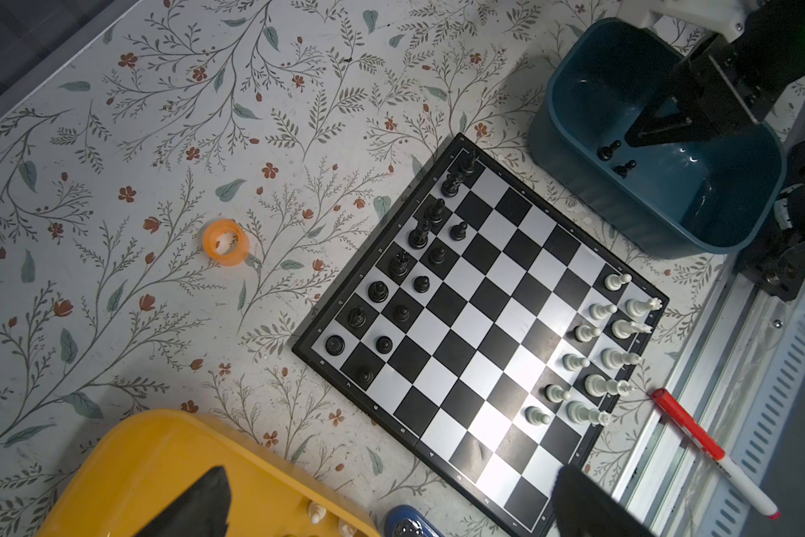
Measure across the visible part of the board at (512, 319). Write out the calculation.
True span ≈ 27.8 cm
Endpoints: (410, 449), (583, 231)
Apparent span = sqrt((583 - 410)^2 + (449 - 231)^2) = 278 px
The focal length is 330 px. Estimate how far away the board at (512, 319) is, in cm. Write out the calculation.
Distance from the camera = focal length * true span / apparent span = 330 * 27.8 / 278 = 33.0 cm
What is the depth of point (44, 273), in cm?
31.5
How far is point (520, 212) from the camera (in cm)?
35.5
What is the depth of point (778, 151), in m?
0.339
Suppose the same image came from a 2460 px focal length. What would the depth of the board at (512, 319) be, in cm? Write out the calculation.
Distance from the camera = focal length * true span / apparent span = 2460 * 27.8 / 278 = 246.0 cm
